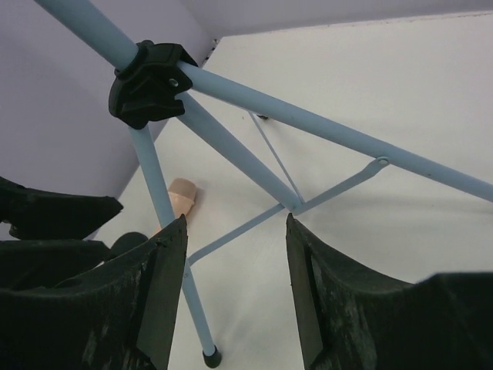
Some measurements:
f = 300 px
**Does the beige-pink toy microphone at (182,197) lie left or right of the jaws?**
left

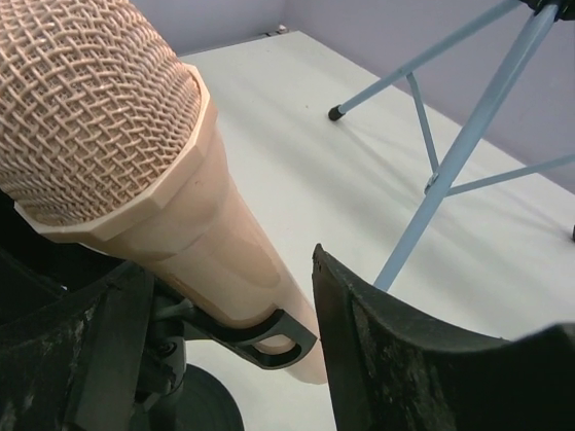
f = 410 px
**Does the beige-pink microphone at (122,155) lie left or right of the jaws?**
left

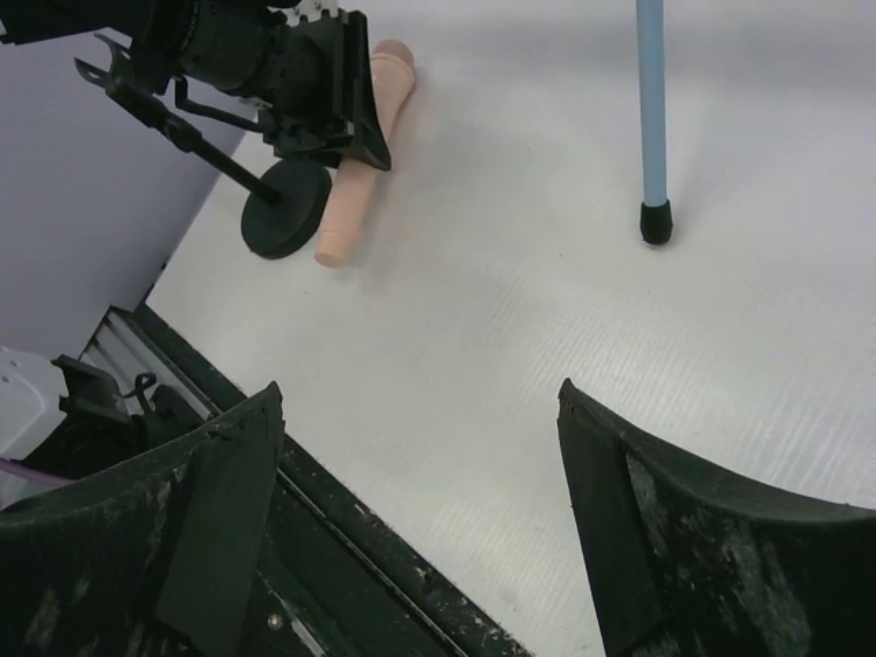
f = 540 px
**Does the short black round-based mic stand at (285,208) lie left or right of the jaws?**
left

